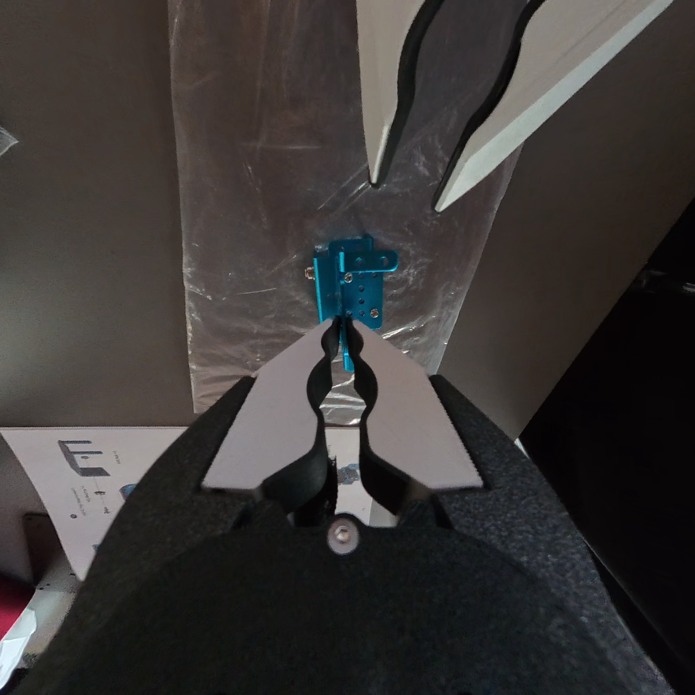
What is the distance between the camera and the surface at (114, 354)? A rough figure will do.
It's roughly 19 cm from the lens.

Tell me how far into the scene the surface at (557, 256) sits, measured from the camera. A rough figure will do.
19 cm.

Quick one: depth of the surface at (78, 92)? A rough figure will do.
The surface at (78, 92) sits about 13 cm away.

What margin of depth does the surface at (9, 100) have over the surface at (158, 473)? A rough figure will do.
Roughly 7 cm.

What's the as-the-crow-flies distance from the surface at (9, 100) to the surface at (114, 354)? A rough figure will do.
Around 13 cm.

